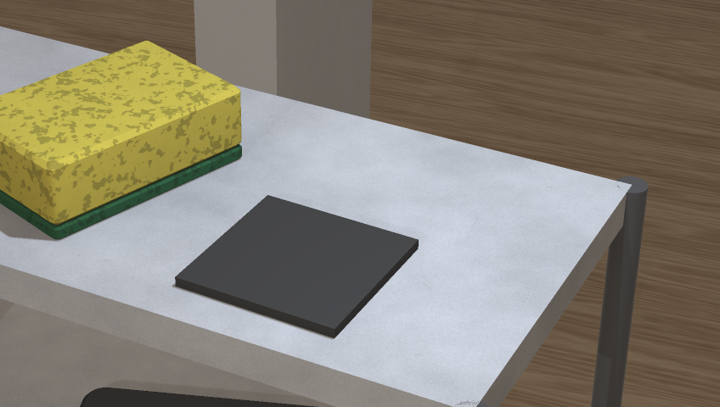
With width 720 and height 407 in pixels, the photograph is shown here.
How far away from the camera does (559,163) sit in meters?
2.821

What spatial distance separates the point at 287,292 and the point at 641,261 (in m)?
2.012

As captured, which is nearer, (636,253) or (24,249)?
(24,249)

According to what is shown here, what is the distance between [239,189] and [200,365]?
0.515 feet

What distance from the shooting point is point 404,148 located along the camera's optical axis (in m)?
0.711

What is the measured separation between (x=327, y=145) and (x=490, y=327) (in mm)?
143

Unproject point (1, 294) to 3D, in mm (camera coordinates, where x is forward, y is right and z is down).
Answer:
(640, -136, 34)

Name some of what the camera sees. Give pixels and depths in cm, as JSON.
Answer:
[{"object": "tile", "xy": [298, 265], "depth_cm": 62.7}]

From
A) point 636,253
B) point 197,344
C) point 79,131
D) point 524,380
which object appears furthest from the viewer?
point 524,380

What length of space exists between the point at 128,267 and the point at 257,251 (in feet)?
0.159

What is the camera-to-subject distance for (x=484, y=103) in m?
2.998

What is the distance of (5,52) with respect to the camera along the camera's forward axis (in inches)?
30.78

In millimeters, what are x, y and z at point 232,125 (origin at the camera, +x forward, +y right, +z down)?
(689, -52, -32)

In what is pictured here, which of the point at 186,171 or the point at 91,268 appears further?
the point at 186,171

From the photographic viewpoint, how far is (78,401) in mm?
786

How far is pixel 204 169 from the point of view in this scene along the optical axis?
2.255ft

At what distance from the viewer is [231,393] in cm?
79.3

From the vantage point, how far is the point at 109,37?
10.486 ft
